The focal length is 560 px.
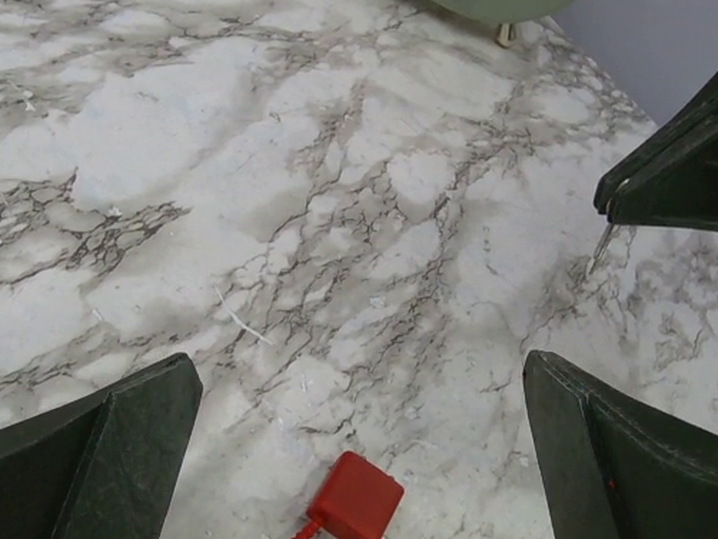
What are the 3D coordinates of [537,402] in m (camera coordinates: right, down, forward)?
(0.045, 0.033, 0.137)

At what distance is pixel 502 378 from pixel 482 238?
109mm

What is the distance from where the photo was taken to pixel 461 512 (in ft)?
0.905

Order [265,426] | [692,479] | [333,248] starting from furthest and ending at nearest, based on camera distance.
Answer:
1. [333,248]
2. [265,426]
3. [692,479]

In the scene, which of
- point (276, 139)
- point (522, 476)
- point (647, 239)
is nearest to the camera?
point (522, 476)

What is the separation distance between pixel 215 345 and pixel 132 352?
3.7cm

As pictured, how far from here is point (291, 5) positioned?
0.456 m

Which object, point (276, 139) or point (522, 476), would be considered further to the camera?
point (276, 139)

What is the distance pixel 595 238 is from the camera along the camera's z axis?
460mm

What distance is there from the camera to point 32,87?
1.022 feet

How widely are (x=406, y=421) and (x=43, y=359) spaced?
0.171 m

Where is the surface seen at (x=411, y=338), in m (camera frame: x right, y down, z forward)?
(0.030, 0.040, 0.323)

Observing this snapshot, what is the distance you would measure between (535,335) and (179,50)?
0.298 meters

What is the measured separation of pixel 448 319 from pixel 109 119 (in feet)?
0.740

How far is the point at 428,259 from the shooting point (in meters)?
0.364

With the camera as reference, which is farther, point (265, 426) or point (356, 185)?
point (356, 185)

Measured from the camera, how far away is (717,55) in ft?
1.958

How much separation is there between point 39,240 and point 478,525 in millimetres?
253

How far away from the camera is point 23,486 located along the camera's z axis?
0.255ft

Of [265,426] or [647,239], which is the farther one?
[647,239]

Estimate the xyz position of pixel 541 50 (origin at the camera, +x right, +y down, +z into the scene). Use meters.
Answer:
(0.199, -0.239, 0.611)

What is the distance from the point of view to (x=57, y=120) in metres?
0.306

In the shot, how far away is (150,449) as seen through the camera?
0.388 feet
